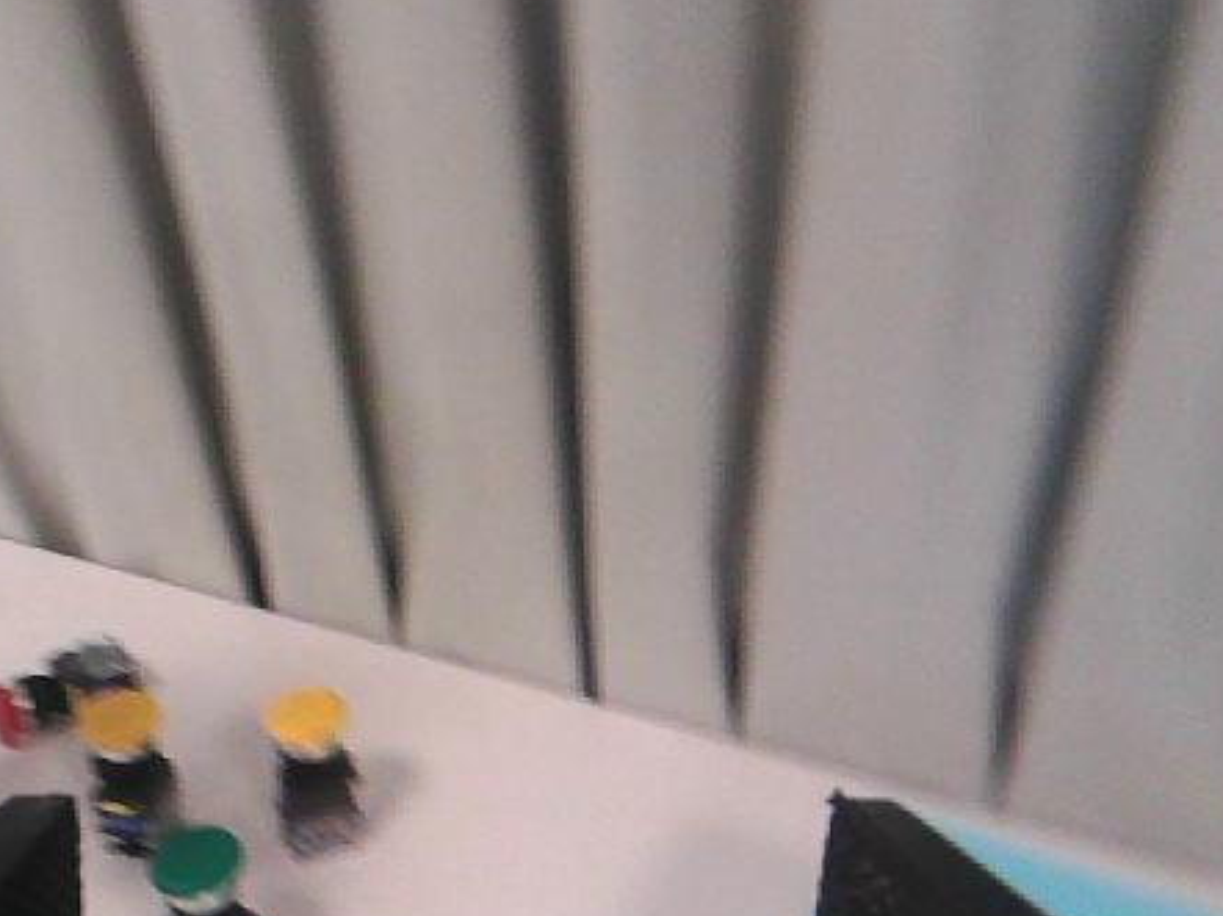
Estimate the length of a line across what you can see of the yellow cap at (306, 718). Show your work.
True span ~ 3.8 cm
Edge pixels: (264, 718), (344, 718)
Span in pixels = 344 - 264 = 80 px
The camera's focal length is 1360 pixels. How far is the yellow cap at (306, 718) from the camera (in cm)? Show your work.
Distance = focal length * true span / span in pixels = 1360 * 3.8 / 80 = 64.6 cm
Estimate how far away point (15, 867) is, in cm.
9.8
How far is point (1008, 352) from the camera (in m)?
0.536
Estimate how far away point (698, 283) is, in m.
0.579
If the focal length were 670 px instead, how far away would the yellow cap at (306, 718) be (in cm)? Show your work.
Distance = focal length * true span / span in pixels = 670 * 3.8 / 80 = 31.8 cm
